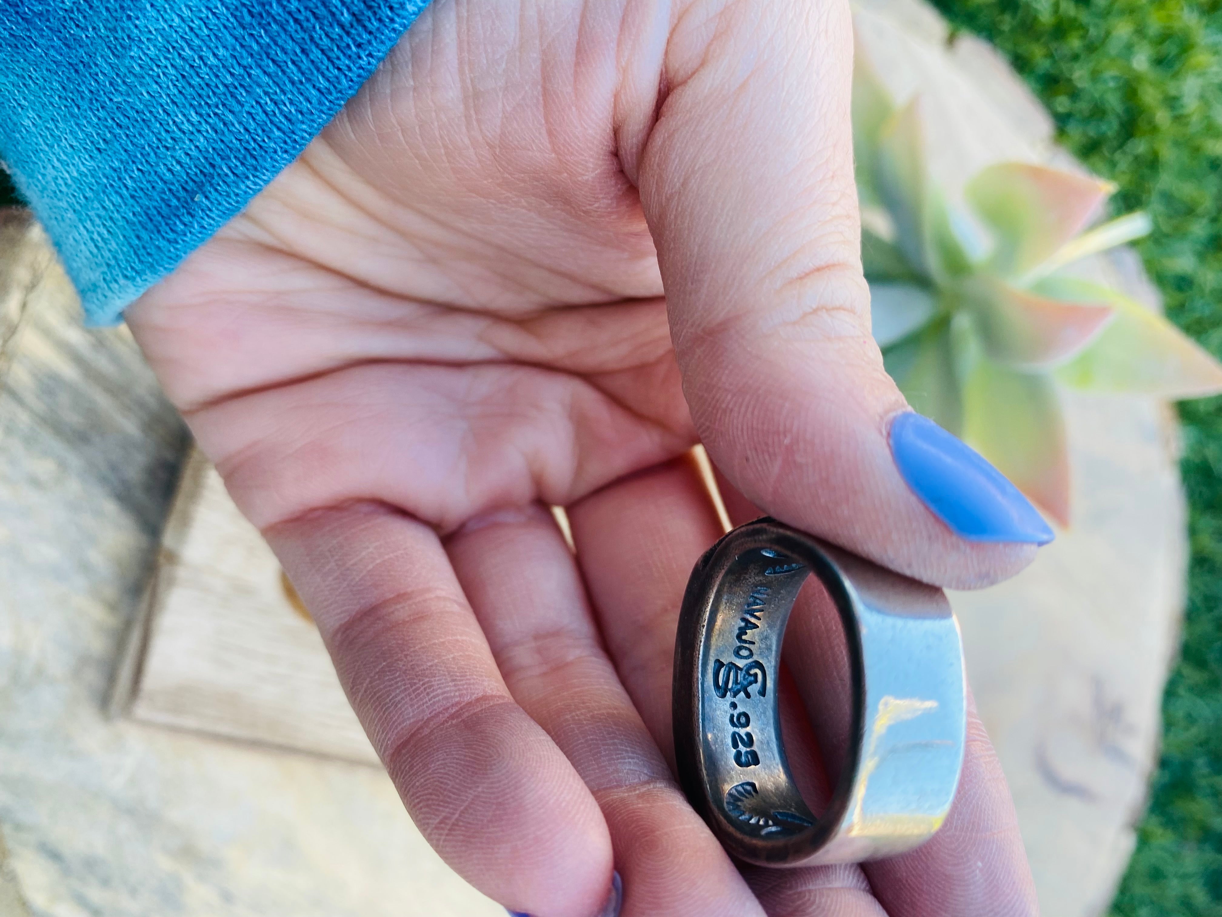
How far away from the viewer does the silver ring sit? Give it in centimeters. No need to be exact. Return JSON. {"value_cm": 12}
